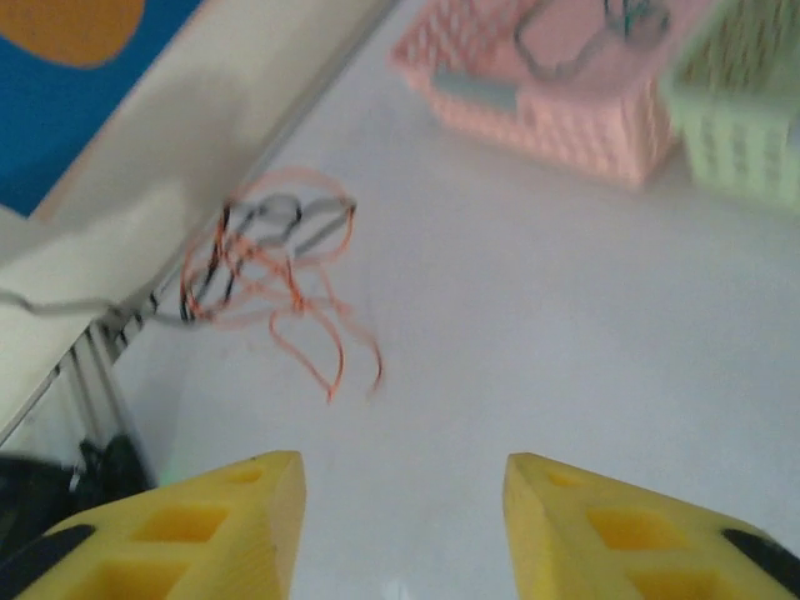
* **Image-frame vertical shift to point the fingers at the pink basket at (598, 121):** Up.
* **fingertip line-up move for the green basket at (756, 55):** Right 20.0 cm, up 7.2 cm.
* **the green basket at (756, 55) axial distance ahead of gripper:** 24.2 cm.
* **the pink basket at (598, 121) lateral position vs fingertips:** Right 10.3 cm.
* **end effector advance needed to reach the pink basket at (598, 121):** 20.7 cm.
